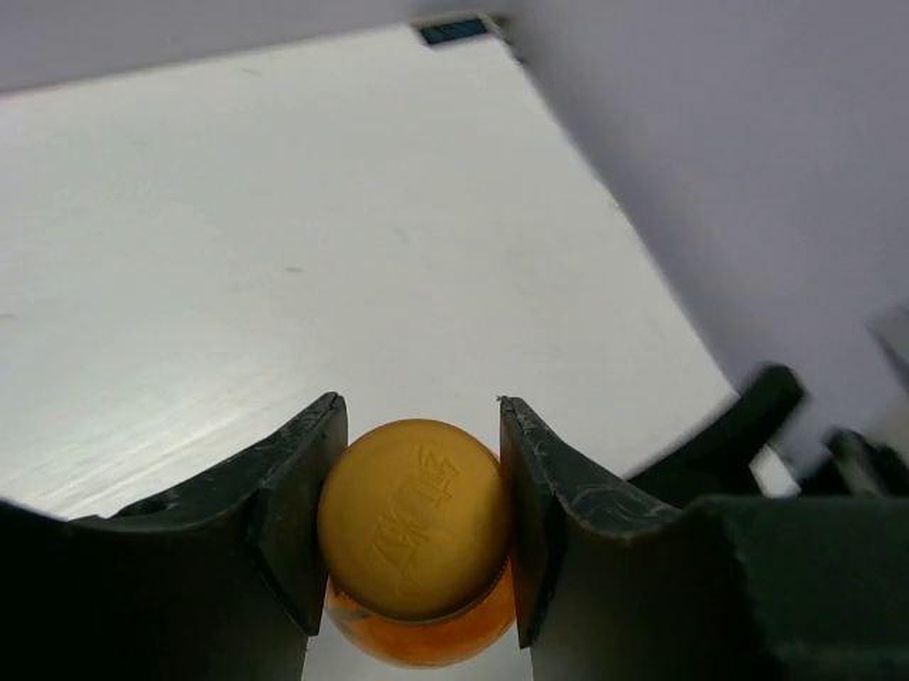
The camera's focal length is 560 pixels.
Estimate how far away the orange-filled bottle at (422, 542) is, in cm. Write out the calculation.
Physical size ≈ 3.6 cm
Opposite edges: (320, 546), (510, 540)
Apparent size = √((510 - 320)² + (546 - 540)²) = 190 px
Depth = focal length · physical size / apparent size = 560 · 3.6 / 190 = 10.6 cm
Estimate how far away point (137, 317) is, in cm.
41.5
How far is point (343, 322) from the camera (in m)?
0.482
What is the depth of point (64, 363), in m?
0.386
